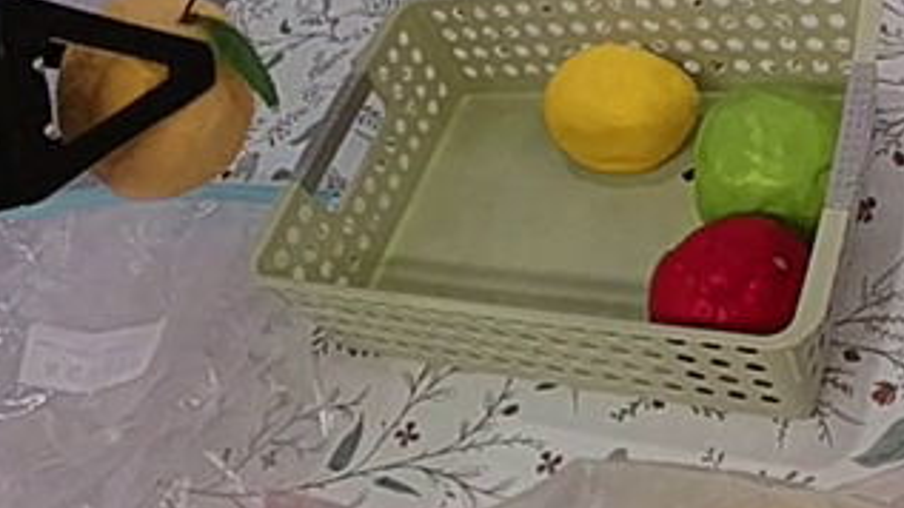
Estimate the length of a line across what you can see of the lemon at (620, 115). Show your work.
Physical size ≈ 6.6 cm
Opposite edges: (620, 47), (620, 172)
Apparent size = 172 - 47 = 125 px
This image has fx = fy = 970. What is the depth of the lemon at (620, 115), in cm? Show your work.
Depth = focal length × physical size / apparent size = 970 × 6.6 / 125 = 51.2 cm
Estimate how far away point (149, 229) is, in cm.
57.2
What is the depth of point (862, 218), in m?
0.44
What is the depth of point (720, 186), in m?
0.42
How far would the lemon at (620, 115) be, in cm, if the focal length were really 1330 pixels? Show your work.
Depth = focal length × physical size / apparent size = 1330 × 6.6 / 125 = 70.2 cm
